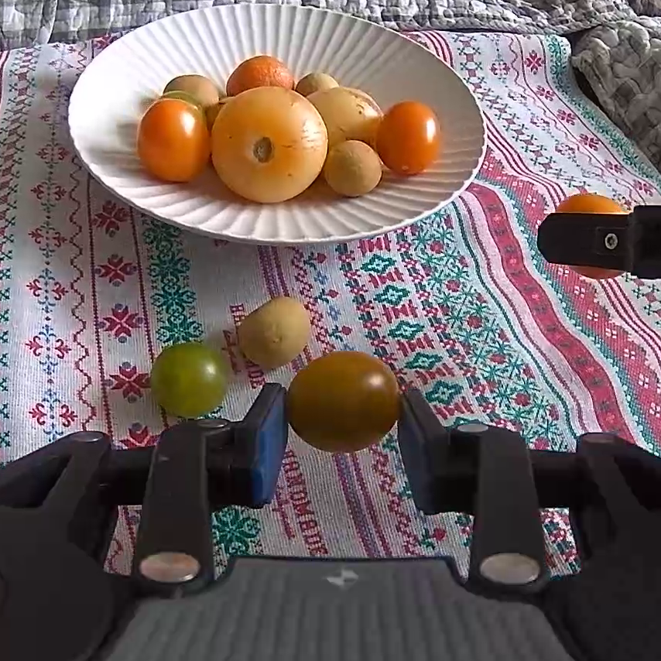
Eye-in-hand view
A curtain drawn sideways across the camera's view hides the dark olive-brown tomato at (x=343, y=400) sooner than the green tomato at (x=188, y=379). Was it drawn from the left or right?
right

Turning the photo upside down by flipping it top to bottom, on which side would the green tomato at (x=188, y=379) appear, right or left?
left

